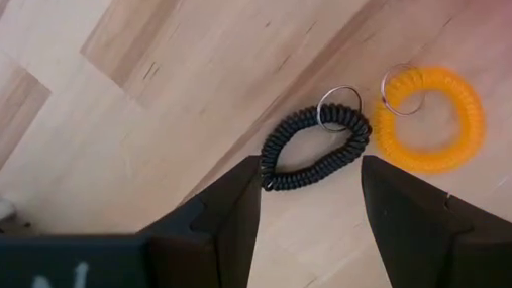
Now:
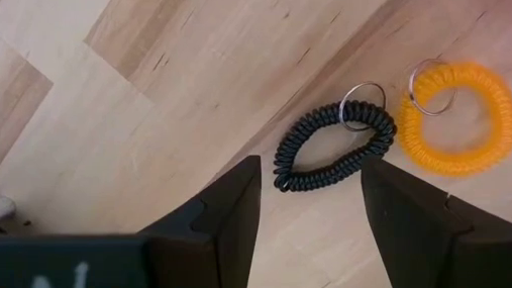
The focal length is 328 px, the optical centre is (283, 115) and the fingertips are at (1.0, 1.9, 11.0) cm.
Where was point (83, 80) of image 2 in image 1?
[79, 88]
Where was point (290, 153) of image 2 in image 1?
[272, 154]
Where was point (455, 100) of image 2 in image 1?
[426, 102]
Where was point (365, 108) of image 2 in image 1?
[341, 111]
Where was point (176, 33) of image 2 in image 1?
[165, 43]
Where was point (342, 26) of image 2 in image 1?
[319, 34]
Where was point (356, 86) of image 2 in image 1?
[332, 90]
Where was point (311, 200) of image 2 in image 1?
[294, 199]
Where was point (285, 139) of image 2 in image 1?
[268, 141]
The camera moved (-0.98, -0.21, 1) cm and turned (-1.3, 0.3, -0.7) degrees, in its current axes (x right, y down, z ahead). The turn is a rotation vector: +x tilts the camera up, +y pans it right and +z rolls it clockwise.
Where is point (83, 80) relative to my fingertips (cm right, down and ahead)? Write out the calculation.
Same point in image 1: (79, 88)
Lens distortion: small
Corrected for the turn = (79, 88) rotated by (1.3, -0.3, 0.7) degrees = (77, 78)
Shift in x = 77 − 83 = -6 px, too small to triangulate
Depth by eye ≈ 16.6 cm
Right of the camera = (x − centre x) × depth ÷ focal length = (83 − 283) × 16.6 ÷ 328 = -10.1 cm
Down from the camera = (y − centre y) × depth ÷ focal length = (80 − 115) × 16.6 ÷ 328 = -1.8 cm
Offset = (right, down, depth) − fingertips = (-10.1, -1.8, 16.6) − (1.0, 1.9, 11.0) = (-11.1, -3.7, 5.6) cm
Between the fingers? no
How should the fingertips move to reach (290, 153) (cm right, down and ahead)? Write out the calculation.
Same point in image 1: (272, 154)
Lens distortion: small
Corrected for the turn = (272, 154) rotated by (1.3, -0.3, 0.7) degrees = (270, 146)
Shift in x = 270 − 290 = -20 px
Pixels from centre = 270 − 283 = -13 px
Depth = (focal length × move right − pixels from centre × move ahead) ÷ shift = (328 × (-0.98) − (-13) × 1) ÷ (-20) = (-321.44 − (-13)) ÷ (-20) = -308.44 ÷ (-20) = 15.4 cm
Right of the camera = (x − centre x) × depth ÷ focal length = (290 − 283) × 15.4 ÷ 328 = 0.3 cm
Down from the camera = (y − centre y) × depth ÷ focal length = (153 − 115) × 15.4 ÷ 328 = 1.8 cm
Offset = (right, down, depth) − fingertips = (0.3, 1.8, 15.4) − (1.0, 1.9, 11.0) = (-0.7, -0.1, 4.4) cm
Between the fingers? no
